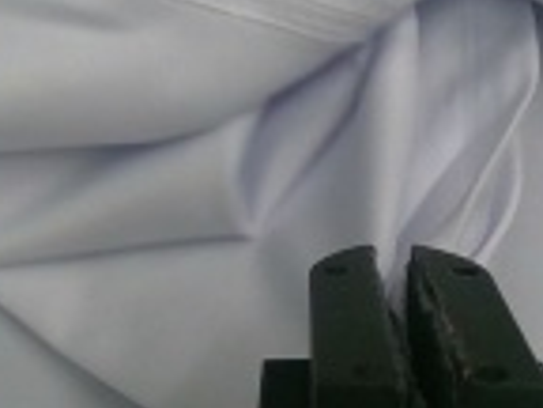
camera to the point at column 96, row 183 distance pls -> About 15.5 cm.
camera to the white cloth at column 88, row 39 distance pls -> About 15.4 cm.
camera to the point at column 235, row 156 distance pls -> About 15.1 cm.
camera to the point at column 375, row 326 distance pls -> About 8.8 cm.
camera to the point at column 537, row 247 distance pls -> About 15.2 cm.
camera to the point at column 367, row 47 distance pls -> About 16.9 cm.
